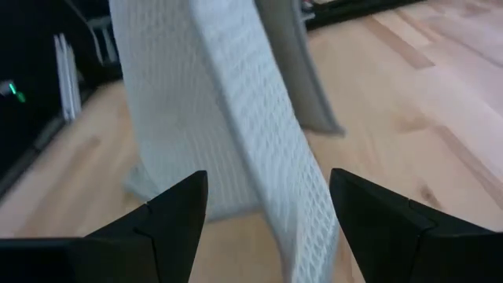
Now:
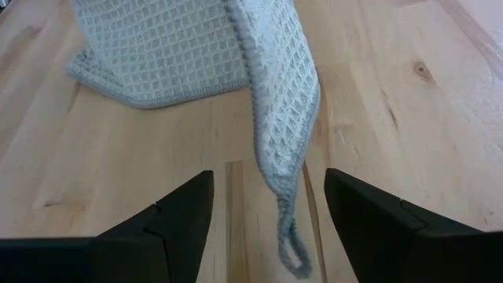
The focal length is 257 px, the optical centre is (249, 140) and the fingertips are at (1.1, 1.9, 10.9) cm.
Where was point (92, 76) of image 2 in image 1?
[141, 189]
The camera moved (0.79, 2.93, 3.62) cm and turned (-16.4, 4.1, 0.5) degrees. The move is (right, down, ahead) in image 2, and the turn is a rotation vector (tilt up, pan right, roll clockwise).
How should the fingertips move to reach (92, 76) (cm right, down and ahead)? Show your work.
In image 1: (141, 189)
Lens distortion: small
Without the rotation = (141, 189) rotated by (16.4, -4.1, -0.5) degrees = (120, 116)
Shift in y = 116 - 76 = 40 px
Pixels from centre = 116 - 140 = -24 px
Depth = (focal length · move down - pixels from centre · move ahead) / shift = (257 · 2.93 - (-24) · 3.62) / 40 = (753.01 - (-86.88)) / 40 = 839.89 / 40 = 21.0 cm
Right of the camera ≈ -13.0 cm
Down from the camera ≈ -5.3 cm
Offset = (right, down, depth) - fingertips = (-13.0, -5.3, 21.0) - (1.1, 1.9, 10.9) = (-14.1, -7.2, 10.1) cm
Is that point where the fingertips would close? no
